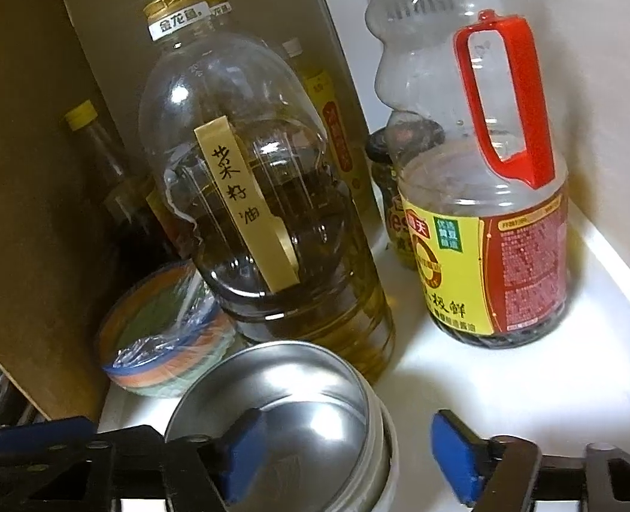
### whats closer to the camera point column 498, row 181 or point column 61, row 290
Answer in a sentence.
Point column 498, row 181 sits closer.

### Who's farther from the camera here, point column 95, row 3 or point column 588, row 363? Answer in a sentence.
Point column 95, row 3 is the more distant one.

### Could you estimate how far point column 115, row 413 is from the camera, in millimeters? Answer in a sentence.
It's roughly 378 mm from the lens.

### Please tell me the depth of point column 242, row 52 as seen from the camera. Report lengths in millimeters. Answer in a sentence.
It's 214 mm away.

### please estimate depth for point column 58, row 151
Report lengths in millimeters. Answer in a sentence.
Point column 58, row 151 sits about 397 mm away.

